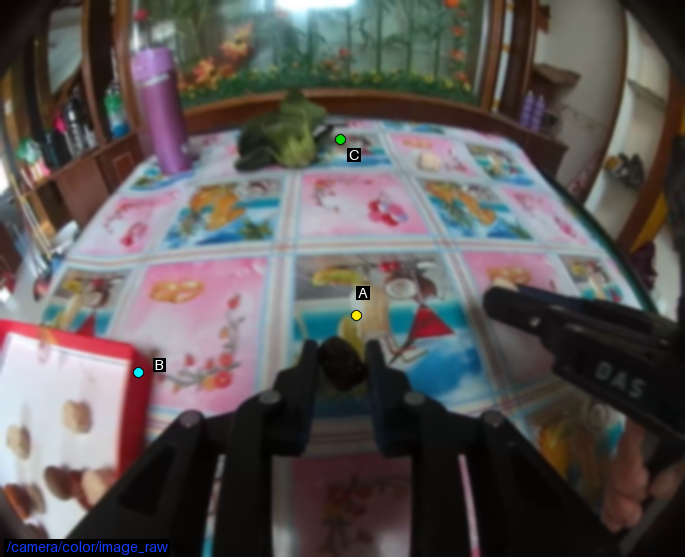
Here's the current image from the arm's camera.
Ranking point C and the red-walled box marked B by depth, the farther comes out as point C.
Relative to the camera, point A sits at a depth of 175 mm.
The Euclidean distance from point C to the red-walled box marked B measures 418 mm.
